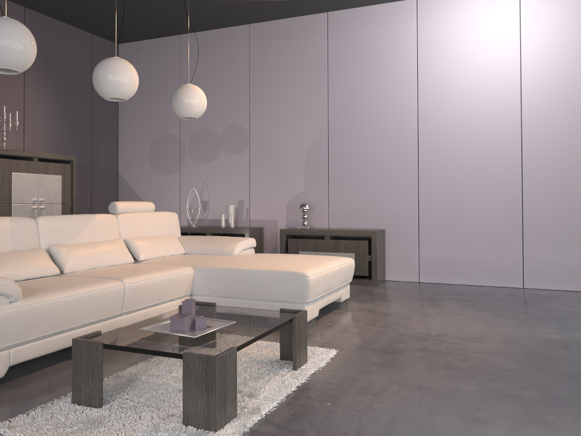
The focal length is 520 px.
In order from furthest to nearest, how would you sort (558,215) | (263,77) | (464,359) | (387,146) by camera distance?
(263,77) → (387,146) → (558,215) → (464,359)

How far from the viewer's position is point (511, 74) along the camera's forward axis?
16.8ft

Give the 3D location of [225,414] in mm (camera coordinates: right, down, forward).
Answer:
(-243, 733, 1999)

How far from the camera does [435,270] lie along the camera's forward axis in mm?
5458

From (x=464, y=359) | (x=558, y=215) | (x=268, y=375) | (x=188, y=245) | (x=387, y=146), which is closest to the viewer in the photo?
(x=268, y=375)

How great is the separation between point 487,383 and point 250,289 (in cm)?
165

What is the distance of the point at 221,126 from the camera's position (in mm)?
6417

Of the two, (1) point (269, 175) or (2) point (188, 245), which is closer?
(2) point (188, 245)

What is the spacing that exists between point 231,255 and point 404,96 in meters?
2.62

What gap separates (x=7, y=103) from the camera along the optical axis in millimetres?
5496

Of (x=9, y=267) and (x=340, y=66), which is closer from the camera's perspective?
(x=9, y=267)

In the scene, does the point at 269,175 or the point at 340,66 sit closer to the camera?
the point at 340,66

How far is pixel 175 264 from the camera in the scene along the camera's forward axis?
3.86 meters

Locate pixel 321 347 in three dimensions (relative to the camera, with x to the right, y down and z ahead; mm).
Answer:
(183, 753, 3093)

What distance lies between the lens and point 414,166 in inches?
217

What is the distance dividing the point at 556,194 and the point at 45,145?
5466 mm

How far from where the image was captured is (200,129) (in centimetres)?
653

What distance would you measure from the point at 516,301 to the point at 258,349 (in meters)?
2.57

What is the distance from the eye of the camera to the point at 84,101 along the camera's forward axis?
6481 millimetres

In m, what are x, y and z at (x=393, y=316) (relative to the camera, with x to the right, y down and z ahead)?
(0.76, 0.73, 3.90)

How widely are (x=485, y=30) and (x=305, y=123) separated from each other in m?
2.12

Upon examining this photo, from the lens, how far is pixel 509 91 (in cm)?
512

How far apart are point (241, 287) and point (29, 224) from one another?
1.41 m
